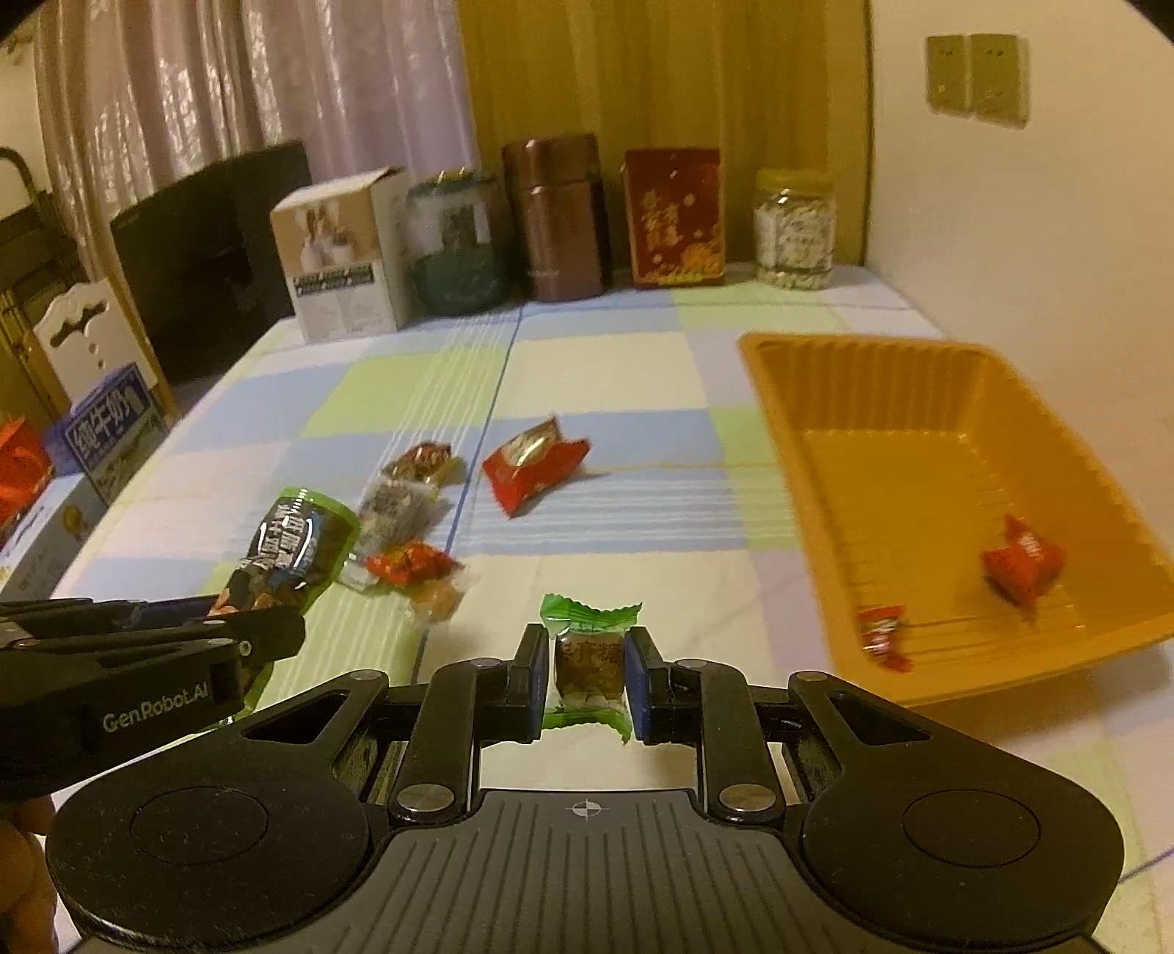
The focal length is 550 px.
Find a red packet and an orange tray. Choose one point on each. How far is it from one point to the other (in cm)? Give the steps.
Red packet: at (532, 468), depth ~ 33.7 cm
Orange tray: at (916, 410), depth ~ 34.7 cm
Offset across the image ~ 28.0 cm
Depth offset = 34.7 - 33.7 = 1.0 cm
Total distance = sqrt(offset across the image**2 + depth offset**2) = sqrt(28.0**2 + 1.0**2) = 28.0 cm
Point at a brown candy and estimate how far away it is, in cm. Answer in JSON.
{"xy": [427, 461], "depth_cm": 36.2}
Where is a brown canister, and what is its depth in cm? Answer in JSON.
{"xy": [556, 220], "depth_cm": 54.4}
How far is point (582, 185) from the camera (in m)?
0.523
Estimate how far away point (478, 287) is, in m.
0.583
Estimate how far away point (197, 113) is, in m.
1.015
